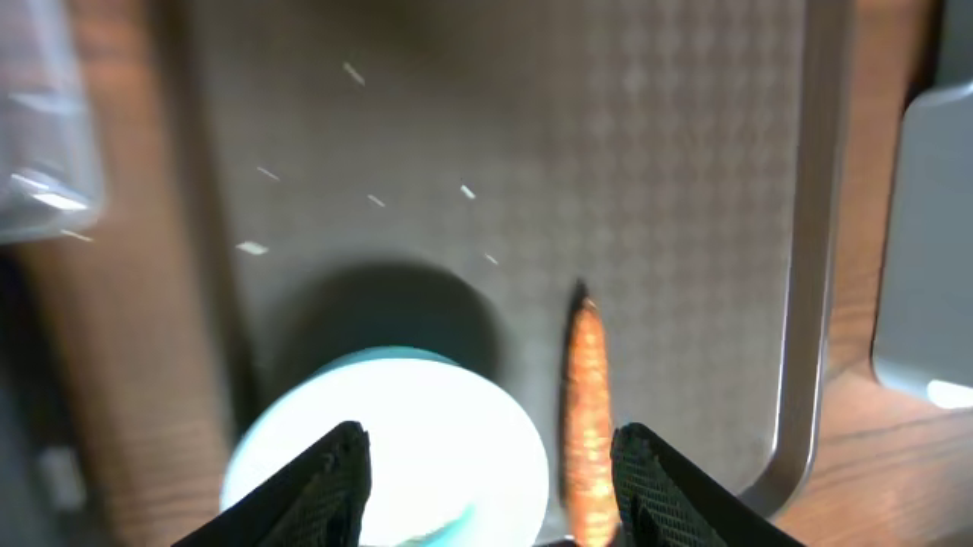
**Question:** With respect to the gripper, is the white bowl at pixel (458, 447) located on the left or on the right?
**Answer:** Left

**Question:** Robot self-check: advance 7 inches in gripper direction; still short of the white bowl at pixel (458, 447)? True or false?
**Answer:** False

